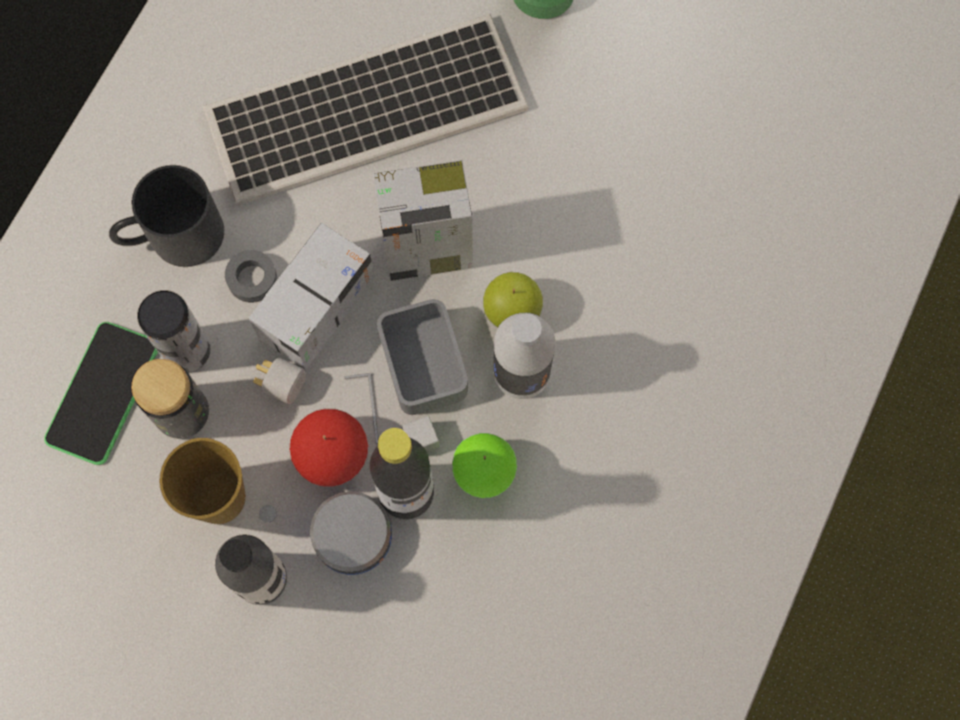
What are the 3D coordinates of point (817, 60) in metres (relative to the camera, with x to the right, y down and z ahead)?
(0.402, -0.356, 1.674)

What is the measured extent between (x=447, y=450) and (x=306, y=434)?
163 millimetres

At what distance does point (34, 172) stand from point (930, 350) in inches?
57.39

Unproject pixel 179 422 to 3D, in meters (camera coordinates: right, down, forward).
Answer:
(-0.315, 0.066, 1.475)

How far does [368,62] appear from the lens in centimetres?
165.3

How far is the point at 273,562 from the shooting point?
139.8 cm

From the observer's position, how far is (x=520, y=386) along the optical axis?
1.50 meters

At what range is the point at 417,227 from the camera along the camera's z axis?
1.45 m

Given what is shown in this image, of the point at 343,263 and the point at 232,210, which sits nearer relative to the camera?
the point at 343,263

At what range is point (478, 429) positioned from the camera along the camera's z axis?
5.069 feet

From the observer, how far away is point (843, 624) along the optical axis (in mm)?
2237

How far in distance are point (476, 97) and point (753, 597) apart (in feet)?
2.13

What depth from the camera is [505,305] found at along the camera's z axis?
1524 mm

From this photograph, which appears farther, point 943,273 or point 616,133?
point 943,273

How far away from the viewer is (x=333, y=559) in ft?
4.82

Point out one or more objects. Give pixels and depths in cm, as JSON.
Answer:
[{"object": "box", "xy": [425, 219], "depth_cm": 144.7}]

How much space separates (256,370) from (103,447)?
0.606ft

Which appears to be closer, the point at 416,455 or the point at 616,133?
the point at 416,455
